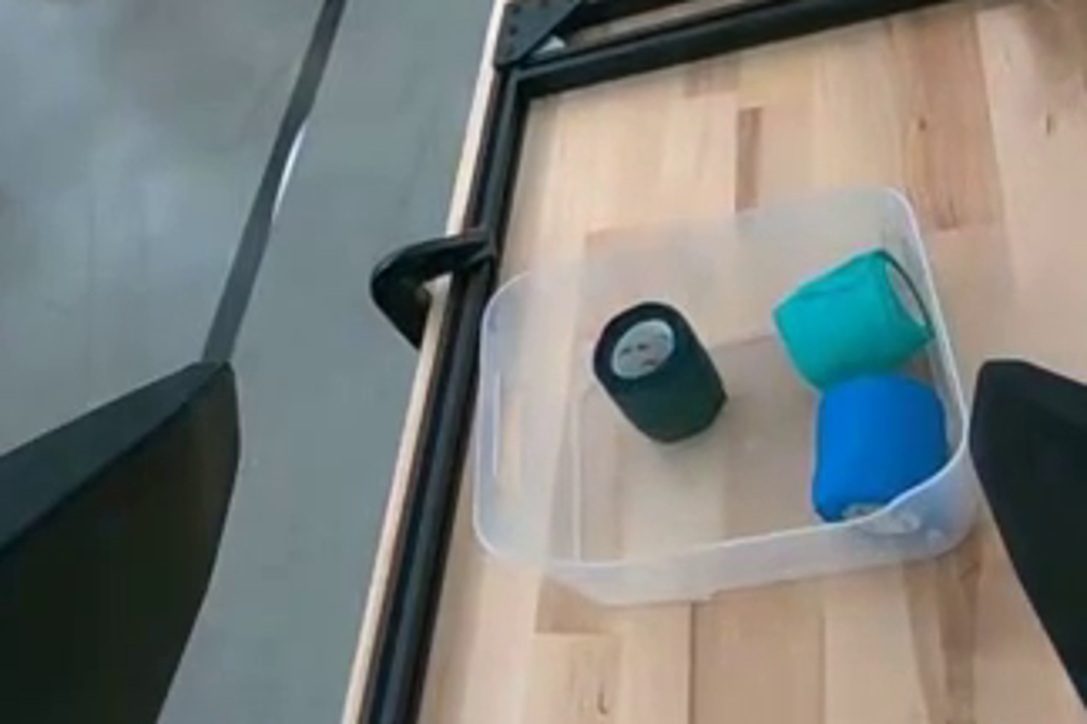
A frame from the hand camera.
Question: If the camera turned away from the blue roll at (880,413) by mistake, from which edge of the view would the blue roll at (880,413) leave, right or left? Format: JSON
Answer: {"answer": "right"}

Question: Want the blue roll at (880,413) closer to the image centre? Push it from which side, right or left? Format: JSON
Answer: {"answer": "right"}

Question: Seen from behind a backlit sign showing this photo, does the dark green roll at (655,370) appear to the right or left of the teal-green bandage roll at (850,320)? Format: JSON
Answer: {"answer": "right"}

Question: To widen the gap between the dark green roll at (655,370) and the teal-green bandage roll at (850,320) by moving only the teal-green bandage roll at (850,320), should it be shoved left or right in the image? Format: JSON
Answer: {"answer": "right"}

